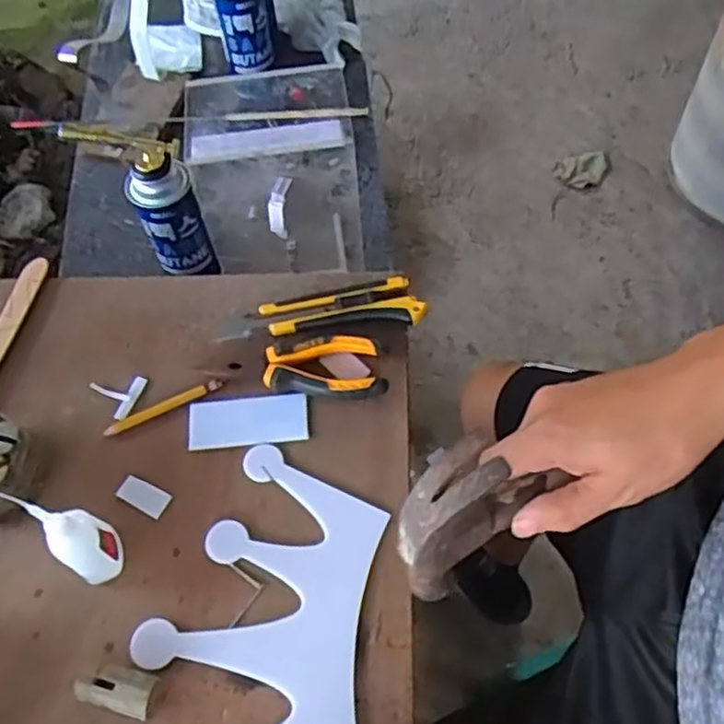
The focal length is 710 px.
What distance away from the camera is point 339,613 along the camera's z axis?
19.01 inches

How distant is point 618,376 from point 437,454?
97.7 centimetres

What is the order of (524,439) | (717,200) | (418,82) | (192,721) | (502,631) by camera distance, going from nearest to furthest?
(524,439)
(192,721)
(502,631)
(717,200)
(418,82)

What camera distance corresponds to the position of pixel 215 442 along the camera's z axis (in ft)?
1.80

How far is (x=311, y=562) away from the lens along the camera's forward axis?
0.50 meters

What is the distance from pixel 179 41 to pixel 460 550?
3.074 ft

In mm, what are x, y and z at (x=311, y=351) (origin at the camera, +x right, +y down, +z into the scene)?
(-40, -8, 563)

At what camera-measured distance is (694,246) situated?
1.54m

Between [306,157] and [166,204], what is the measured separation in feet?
0.53

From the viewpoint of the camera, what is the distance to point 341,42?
1017 mm

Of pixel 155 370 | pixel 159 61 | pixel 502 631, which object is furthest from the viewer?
pixel 502 631

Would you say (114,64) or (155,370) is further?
(114,64)

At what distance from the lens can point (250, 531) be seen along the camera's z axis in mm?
511

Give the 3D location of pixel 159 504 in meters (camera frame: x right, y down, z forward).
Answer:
(-0.150, 0.105, 0.527)

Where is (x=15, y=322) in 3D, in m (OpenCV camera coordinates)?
(-0.294, -0.033, 0.603)

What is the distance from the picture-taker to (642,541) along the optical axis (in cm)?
51.1

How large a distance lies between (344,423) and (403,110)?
1.39 m

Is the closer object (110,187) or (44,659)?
(44,659)

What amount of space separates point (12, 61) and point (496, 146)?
1162 millimetres

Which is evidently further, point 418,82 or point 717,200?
point 418,82

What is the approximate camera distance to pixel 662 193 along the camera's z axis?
5.374 feet

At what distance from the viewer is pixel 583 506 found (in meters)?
0.39

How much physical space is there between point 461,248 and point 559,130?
44.2 cm
